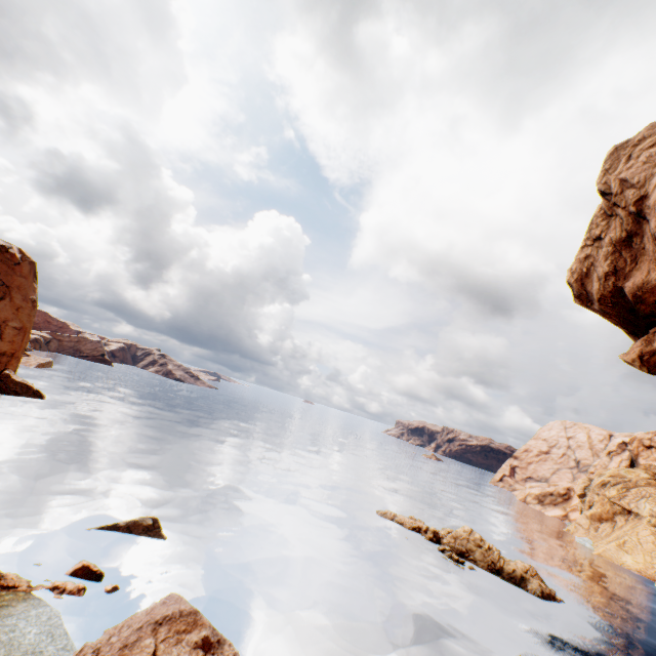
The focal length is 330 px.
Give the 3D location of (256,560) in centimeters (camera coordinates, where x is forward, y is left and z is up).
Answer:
(2092, 454, -1481)

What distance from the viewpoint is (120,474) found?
2767 centimetres

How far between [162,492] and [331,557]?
566 inches

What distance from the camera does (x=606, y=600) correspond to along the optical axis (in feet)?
107

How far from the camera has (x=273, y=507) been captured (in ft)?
99.8

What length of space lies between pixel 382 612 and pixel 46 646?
16351mm

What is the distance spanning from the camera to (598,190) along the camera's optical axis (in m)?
21.6

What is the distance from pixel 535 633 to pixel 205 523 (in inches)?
938

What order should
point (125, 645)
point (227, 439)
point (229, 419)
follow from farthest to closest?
point (229, 419), point (227, 439), point (125, 645)

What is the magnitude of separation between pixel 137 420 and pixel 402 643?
44.6 metres

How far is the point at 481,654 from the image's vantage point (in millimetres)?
18250

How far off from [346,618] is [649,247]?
25837mm

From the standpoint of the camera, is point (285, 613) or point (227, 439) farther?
point (227, 439)

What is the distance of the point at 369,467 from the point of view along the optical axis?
68062 mm

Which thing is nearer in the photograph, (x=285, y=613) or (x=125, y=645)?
(x=125, y=645)

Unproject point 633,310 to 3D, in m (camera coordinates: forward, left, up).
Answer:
(20.03, -18.69, 1.10)

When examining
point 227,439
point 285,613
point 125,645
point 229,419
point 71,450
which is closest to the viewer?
point 125,645

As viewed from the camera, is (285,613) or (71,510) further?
(71,510)

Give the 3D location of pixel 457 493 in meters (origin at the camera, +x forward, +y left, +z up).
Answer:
(69.31, -27.40, -34.98)

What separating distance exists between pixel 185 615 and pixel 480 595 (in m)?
24.0

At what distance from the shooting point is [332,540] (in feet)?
89.5

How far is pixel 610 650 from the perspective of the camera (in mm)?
23047

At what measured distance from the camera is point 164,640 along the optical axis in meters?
11.1
